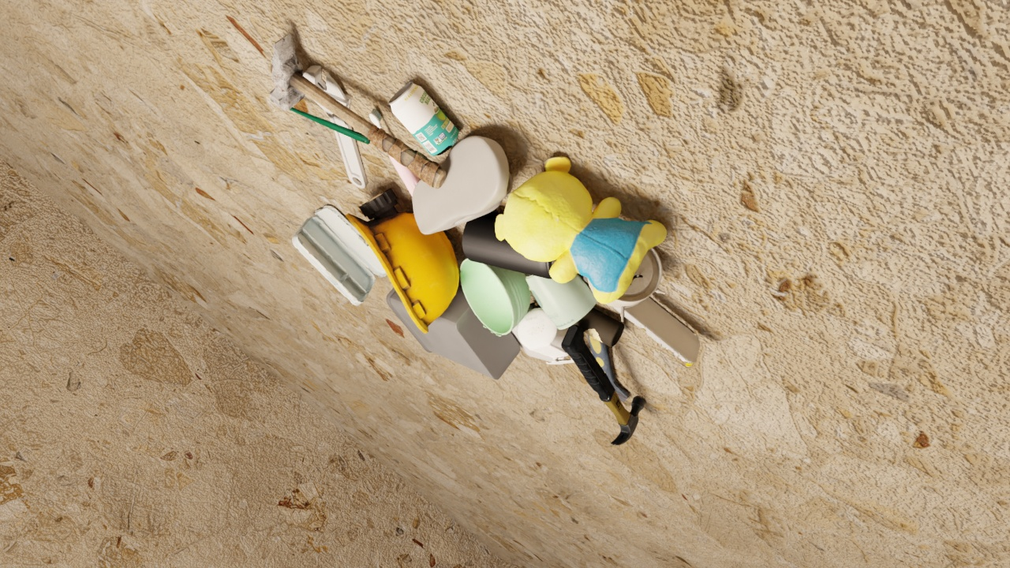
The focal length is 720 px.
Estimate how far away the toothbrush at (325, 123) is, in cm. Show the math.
Edge pixels: (291, 108), (369, 141)
True span across the line of sight ≈ 13.9 cm
Span in the image = √((369 - 291)² + (141 - 108)²) = 85 px
Distance = focal length · true span / span in the image = 720 · 13.9 / 85 = 117.7 cm
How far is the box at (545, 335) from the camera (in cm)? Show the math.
Edge pixels: (520, 320), (571, 362)
True span across the line of sight ≈ 12.2 cm
Span in the image = √((571 - 520)² + (362 - 320)²) = 66 px
Distance = focal length · true span / span in the image = 720 · 12.2 / 66 = 133.1 cm
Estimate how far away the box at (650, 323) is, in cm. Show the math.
Edge pixels: (616, 300), (696, 361)
True span across the line of sight ≈ 15.9 cm
Span in the image = √((696 - 616)² + (361 - 300)²) = 101 px
Distance = focal length · true span / span in the image = 720 · 15.9 / 101 = 113.3 cm
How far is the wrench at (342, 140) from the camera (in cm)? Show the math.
Edge pixels: (313, 65), (366, 186)
True span across the line of sight ≈ 22.4 cm
Span in the image = √((366 - 313)² + (186 - 65)²) = 132 px
Distance = focal length · true span / span in the image = 720 · 22.4 / 132 = 122.2 cm
